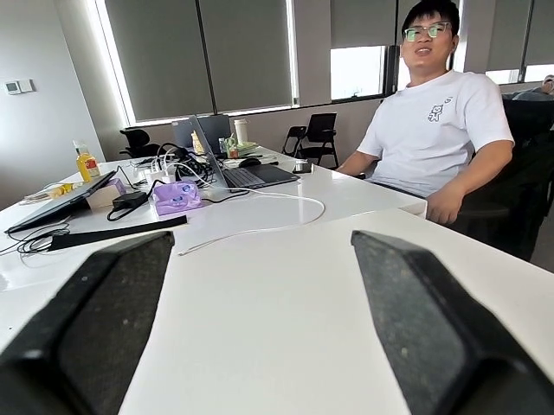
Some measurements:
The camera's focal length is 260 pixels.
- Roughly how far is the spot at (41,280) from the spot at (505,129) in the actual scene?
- 46.7 inches.
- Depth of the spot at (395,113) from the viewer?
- 37.4 inches.
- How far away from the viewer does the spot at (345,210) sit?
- 22.8 inches.
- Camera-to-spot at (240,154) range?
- 57.1 inches.
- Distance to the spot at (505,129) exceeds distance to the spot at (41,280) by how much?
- 13.0 inches.
